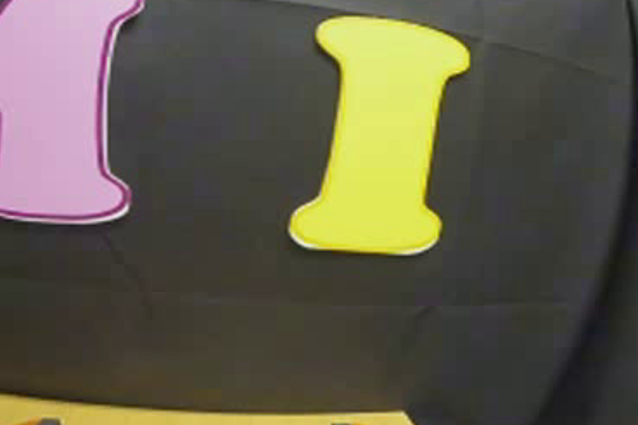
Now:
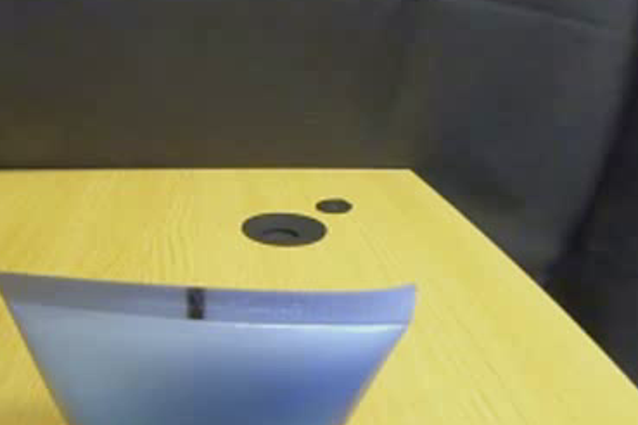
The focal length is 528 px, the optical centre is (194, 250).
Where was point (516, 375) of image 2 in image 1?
out of view
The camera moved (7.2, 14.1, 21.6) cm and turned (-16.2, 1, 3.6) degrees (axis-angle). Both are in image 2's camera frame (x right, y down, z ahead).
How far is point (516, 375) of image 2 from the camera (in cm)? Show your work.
Match in image 1: out of view, so can't triangulate
Estimated depth ≈ 22.4 cm
